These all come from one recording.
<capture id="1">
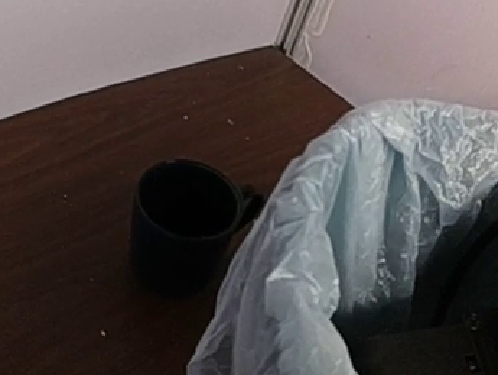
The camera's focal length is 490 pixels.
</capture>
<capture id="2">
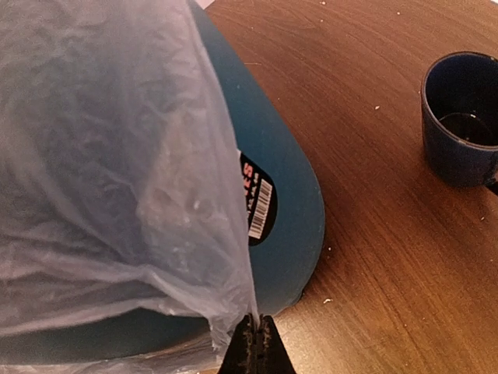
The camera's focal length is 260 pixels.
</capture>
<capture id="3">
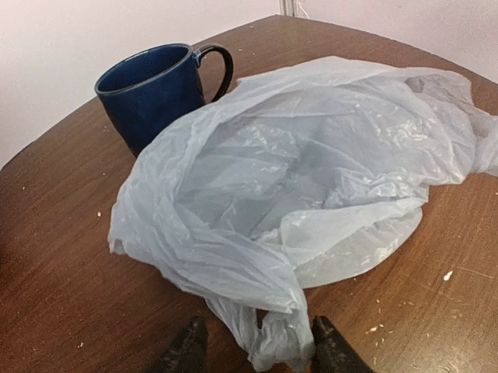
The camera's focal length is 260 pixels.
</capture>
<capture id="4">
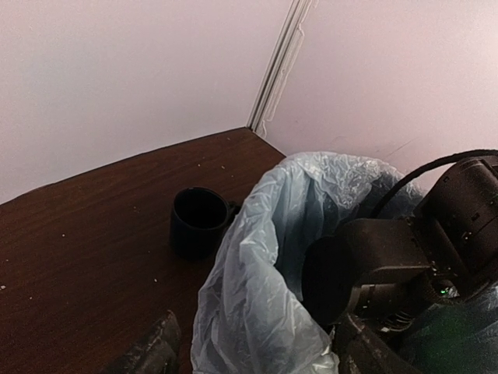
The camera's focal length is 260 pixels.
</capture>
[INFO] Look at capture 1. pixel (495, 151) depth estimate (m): 0.20
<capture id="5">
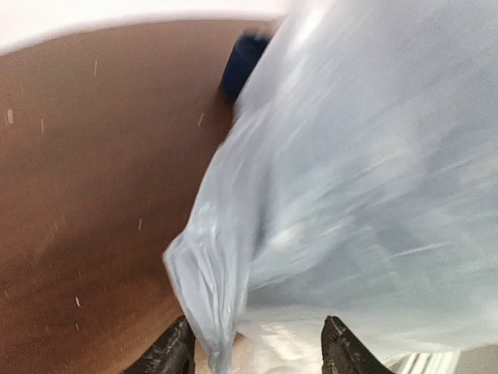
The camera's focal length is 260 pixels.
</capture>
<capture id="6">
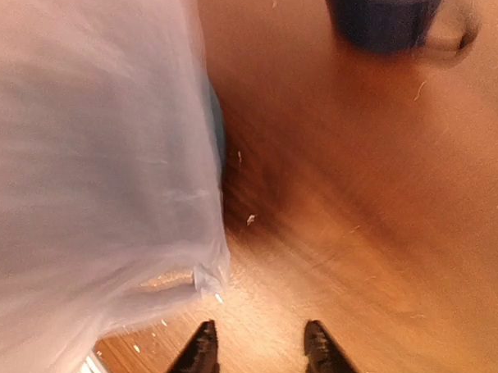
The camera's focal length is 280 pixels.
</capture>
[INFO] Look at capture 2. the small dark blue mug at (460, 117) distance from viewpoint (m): 0.19
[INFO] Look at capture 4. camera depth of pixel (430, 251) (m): 0.14
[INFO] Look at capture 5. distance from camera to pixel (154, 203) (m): 0.27
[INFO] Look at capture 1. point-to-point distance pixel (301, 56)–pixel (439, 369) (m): 0.75
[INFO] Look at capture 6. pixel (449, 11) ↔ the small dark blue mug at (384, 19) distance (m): 0.11
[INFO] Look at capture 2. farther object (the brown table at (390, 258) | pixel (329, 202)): pixel (329, 202)
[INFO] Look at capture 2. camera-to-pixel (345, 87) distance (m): 0.29
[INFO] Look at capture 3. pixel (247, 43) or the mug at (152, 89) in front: mug at (152, 89)
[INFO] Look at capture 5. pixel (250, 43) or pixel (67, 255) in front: pixel (67, 255)
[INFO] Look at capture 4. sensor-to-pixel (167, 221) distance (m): 0.46
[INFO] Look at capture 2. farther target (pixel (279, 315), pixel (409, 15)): pixel (409, 15)
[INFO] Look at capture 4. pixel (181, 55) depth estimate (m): 0.49
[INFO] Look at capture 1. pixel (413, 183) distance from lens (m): 0.18
